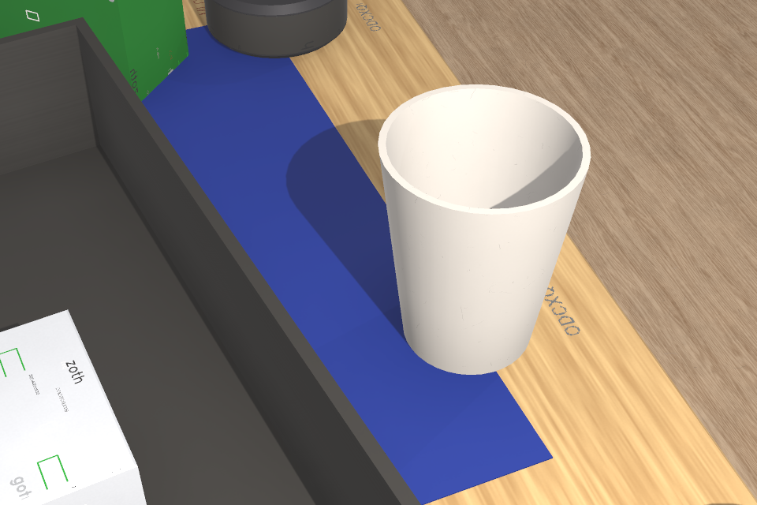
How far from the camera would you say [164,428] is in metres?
0.44

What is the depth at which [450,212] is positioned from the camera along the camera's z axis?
393mm

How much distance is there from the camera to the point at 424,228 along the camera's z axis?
408mm

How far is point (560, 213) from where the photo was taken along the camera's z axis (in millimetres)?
406

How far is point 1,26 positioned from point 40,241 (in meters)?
0.15

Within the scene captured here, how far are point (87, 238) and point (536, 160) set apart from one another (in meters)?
0.22

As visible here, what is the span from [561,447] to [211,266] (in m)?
0.16

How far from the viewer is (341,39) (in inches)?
26.00

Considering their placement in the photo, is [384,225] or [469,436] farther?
[384,225]

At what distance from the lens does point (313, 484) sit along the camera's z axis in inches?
16.43

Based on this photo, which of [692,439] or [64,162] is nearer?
[692,439]

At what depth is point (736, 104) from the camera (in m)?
1.88

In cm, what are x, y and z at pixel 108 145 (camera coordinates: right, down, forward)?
(-13.7, -5.4, 55.7)

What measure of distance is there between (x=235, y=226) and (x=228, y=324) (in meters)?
0.09

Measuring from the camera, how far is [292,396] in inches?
15.84

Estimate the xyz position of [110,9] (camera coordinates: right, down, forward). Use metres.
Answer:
(-0.138, -0.125, 0.567)

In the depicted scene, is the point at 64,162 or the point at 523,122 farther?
the point at 64,162
